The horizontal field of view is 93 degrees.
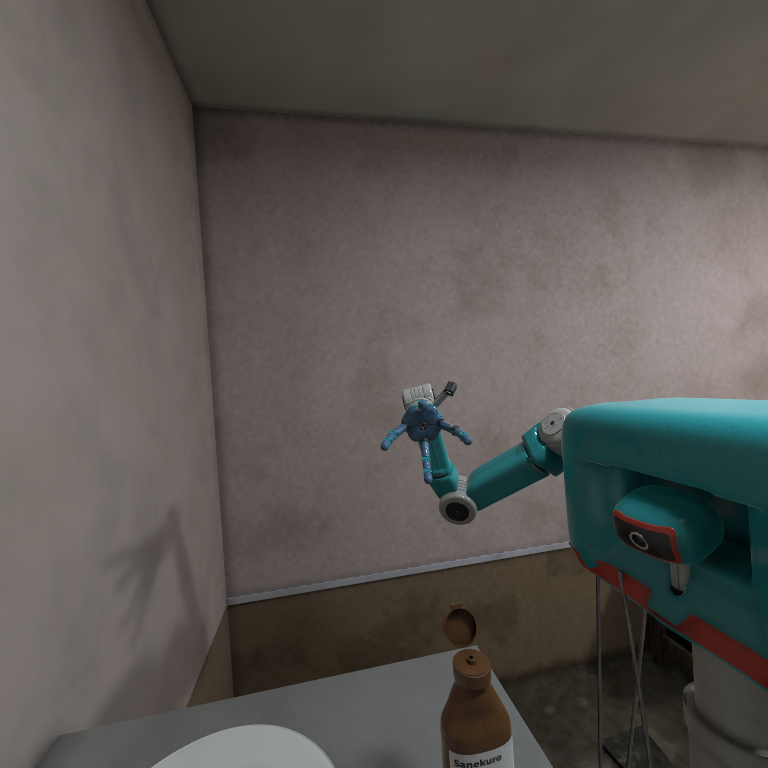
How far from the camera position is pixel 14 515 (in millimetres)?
460

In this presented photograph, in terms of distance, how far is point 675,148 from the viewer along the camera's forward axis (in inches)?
70.57

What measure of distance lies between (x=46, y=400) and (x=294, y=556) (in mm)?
1134

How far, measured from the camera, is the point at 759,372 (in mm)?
1886

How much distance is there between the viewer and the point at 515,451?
33.17 inches

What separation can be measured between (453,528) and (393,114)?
1.742 meters

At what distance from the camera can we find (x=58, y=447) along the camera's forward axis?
1.792 feet

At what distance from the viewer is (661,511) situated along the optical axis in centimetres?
46.8

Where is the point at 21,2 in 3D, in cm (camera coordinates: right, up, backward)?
(-52.9, 55.7, -53.2)

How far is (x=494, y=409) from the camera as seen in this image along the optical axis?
1.606 m

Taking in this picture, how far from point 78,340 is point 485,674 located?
75.1 cm

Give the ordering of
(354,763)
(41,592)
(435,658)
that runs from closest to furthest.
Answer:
(354,763)
(41,592)
(435,658)

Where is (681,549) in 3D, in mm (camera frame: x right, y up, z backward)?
(360, -200, -441)

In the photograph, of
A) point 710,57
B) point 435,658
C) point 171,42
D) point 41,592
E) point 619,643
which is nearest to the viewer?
point 41,592

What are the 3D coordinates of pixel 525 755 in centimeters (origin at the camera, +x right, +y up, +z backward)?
(16.9, -44.5, -43.6)

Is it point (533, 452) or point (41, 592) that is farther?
point (533, 452)

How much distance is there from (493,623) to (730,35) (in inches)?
92.75

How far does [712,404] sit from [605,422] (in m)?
0.137

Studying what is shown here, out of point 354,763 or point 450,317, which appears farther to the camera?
point 450,317

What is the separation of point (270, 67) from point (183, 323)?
92.0 centimetres

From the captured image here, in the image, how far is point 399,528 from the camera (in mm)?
1523

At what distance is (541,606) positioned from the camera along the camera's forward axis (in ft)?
5.398

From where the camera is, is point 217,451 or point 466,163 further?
point 466,163
